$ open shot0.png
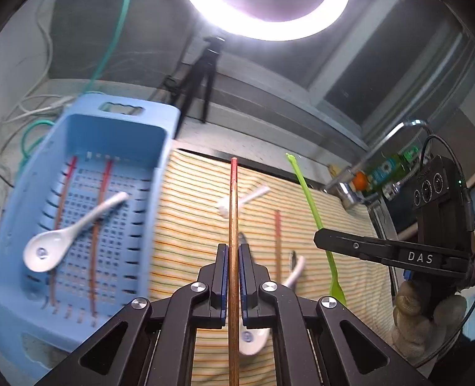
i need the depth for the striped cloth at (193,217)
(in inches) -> Close to 9.3 inches.
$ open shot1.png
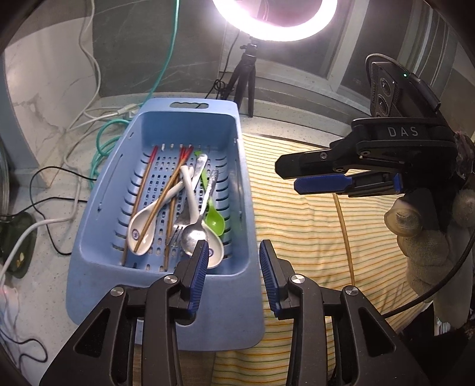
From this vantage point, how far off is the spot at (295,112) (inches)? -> Roughly 18.2 inches from the viewpoint.
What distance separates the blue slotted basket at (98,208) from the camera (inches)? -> Maybe 6.4 inches.
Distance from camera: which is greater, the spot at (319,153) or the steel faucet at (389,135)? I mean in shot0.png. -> Looks like the spot at (319,153).
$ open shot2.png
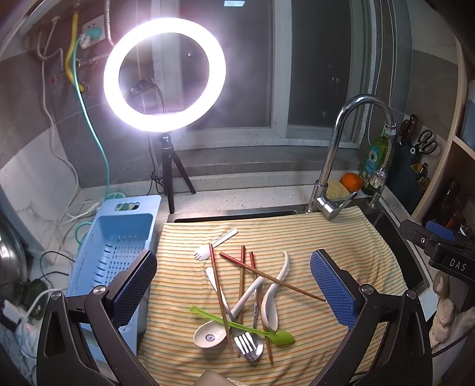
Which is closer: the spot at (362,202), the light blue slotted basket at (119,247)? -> Should be the light blue slotted basket at (119,247).
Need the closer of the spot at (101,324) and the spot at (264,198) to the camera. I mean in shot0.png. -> The spot at (101,324) is closest.
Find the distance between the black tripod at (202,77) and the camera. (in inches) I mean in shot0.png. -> Roughly 11.2 inches.
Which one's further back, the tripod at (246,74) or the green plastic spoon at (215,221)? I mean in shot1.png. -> It would be the tripod.
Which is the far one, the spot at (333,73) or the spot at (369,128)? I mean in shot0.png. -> I'd go with the spot at (369,128).
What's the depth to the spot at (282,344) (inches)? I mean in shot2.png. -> I'd estimate 8.2 inches.
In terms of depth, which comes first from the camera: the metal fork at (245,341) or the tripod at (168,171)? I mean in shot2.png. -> The metal fork is closer to the camera.
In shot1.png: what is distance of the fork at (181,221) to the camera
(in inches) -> 9.4 inches or so.
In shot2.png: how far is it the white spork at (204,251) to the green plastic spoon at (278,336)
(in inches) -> About 8.5 inches.
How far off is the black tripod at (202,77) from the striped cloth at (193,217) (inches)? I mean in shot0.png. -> Just about 9.3 inches.
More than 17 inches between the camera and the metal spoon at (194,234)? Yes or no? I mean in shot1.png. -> No.
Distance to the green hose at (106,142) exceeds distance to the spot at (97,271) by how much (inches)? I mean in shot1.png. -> My estimate is 7.9 inches.
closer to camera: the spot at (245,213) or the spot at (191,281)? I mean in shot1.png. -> The spot at (191,281) sits closer.
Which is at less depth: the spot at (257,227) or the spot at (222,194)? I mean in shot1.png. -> The spot at (257,227) is closer to the camera.
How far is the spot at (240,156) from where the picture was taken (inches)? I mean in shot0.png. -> Depth: 16.1 inches.
